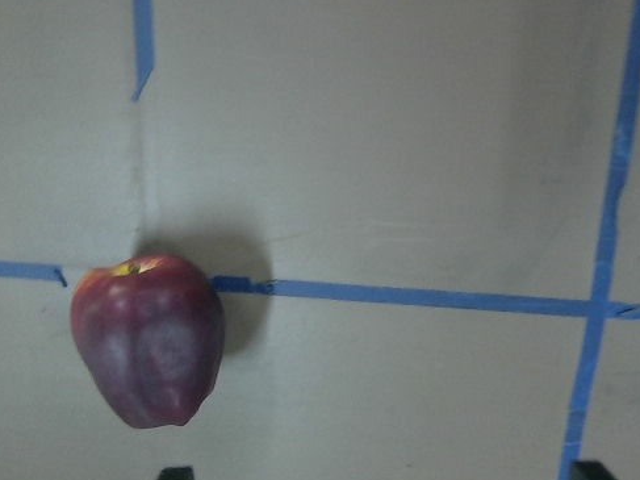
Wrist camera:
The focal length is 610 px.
Estimate the distance between the camera and the surface at (16, 403).
0.382 meters.
How far is the surface at (561, 151) from me, looking through this camera?
0.304 meters.
depth of the surface at (112, 405)
0.302 meters.
